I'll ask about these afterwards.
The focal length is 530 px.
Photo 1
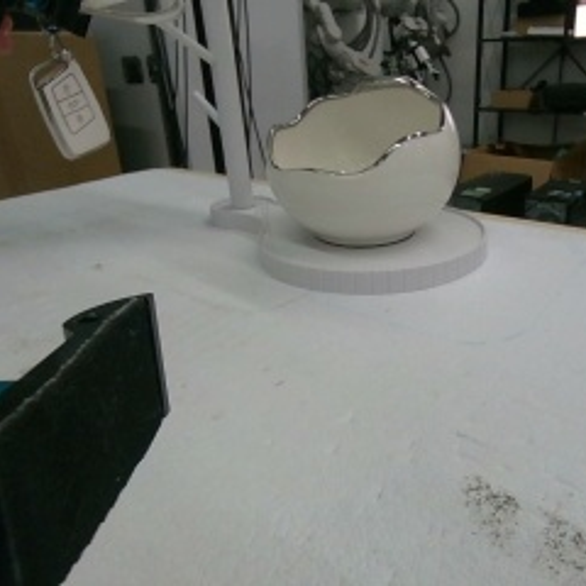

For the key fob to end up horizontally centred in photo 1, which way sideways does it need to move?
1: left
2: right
2: right
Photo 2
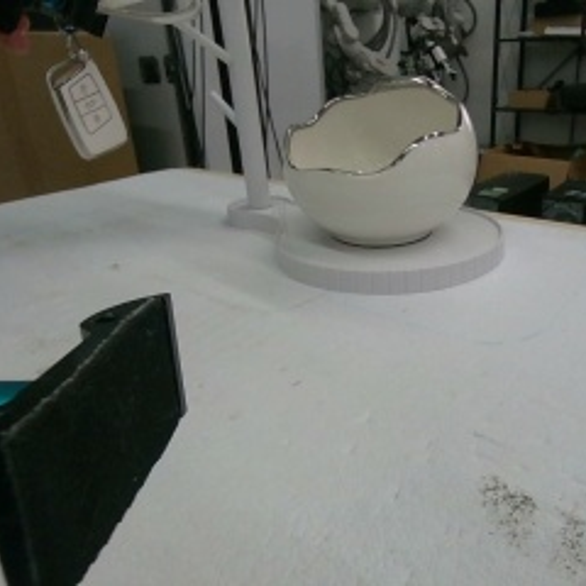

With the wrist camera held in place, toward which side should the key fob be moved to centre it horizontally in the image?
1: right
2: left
1: right
